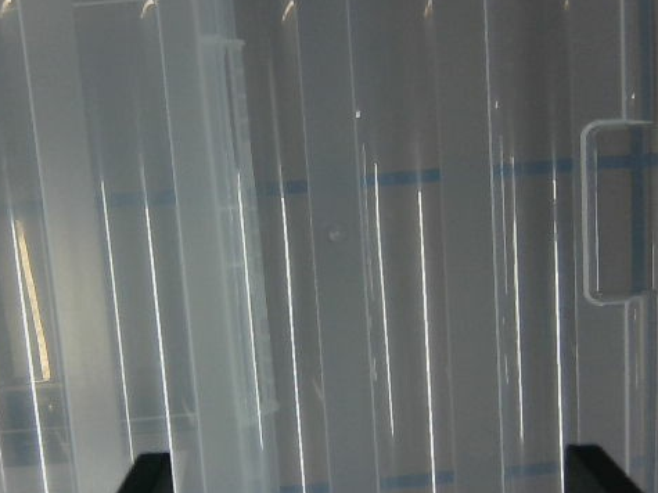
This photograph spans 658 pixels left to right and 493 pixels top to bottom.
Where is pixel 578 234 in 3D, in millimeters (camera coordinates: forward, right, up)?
(489, 188, 9)

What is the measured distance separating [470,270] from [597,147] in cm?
13.1

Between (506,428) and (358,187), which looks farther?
(506,428)

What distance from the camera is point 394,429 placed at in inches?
19.75

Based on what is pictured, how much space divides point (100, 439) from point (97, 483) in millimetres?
35

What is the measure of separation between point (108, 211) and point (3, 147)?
0.276 ft

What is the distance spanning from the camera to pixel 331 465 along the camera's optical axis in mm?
502

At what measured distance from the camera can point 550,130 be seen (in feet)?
1.561

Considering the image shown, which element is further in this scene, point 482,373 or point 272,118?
point 482,373

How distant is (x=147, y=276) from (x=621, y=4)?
39.5 centimetres

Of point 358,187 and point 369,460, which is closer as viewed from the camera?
point 358,187

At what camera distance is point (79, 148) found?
449mm

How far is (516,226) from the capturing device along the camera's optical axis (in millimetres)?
485

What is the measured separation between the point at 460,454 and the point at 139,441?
0.246 metres

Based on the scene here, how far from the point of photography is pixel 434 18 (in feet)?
1.505

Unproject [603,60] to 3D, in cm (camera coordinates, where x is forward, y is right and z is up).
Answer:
(47.1, 20.0, 13.6)

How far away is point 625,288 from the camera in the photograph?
49.7 cm

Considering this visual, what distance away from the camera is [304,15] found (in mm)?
452

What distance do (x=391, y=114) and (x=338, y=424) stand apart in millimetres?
238

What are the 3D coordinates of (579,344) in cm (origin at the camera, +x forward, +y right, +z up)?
(50.1, 19.3, -7.5)

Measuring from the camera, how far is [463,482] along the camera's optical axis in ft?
1.678
